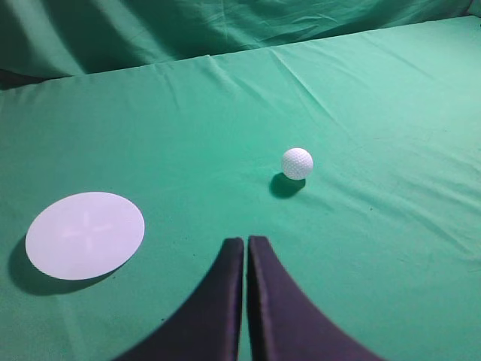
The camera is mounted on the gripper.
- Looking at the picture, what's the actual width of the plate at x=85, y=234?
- 0.120 m.
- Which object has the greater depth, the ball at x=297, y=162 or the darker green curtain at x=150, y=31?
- The darker green curtain.
